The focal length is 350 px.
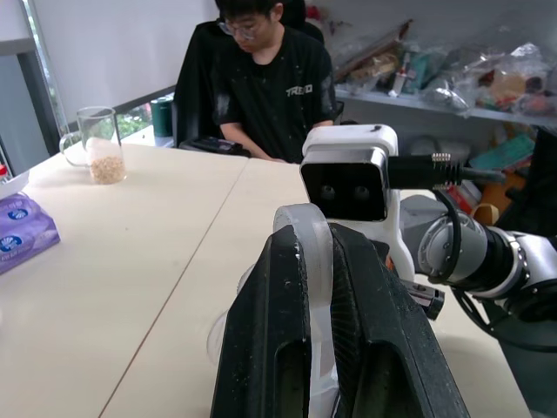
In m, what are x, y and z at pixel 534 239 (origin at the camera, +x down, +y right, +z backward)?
(0.025, 0.228, -0.303)

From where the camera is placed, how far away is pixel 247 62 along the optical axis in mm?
1061

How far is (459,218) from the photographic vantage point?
254 mm

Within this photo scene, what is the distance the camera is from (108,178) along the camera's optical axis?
1.988 feet

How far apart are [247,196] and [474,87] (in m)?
1.26

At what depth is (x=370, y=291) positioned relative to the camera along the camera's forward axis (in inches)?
2.67

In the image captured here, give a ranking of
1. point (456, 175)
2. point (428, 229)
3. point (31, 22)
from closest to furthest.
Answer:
point (456, 175) < point (428, 229) < point (31, 22)

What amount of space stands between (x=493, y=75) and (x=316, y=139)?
154.2 centimetres

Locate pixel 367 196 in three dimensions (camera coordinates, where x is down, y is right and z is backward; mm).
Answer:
(-7, 43, -165)

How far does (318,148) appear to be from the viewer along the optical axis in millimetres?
167

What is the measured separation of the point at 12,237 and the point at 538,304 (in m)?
0.55

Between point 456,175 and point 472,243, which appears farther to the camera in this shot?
point 472,243

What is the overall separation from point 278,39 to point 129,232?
30.95 inches

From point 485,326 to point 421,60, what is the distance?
1.37 m

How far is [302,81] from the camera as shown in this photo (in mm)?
1073

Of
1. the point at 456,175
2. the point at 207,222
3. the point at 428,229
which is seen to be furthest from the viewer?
the point at 207,222

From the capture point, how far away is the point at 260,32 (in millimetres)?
953

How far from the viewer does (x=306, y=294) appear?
6.9 cm

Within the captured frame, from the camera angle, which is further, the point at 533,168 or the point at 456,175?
the point at 533,168

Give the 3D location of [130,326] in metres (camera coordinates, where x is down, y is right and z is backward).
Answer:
(0.121, -0.155, -0.356)

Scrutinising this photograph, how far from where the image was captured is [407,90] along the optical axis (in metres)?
1.49

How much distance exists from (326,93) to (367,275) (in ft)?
3.68

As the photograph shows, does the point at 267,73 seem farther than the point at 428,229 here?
Yes
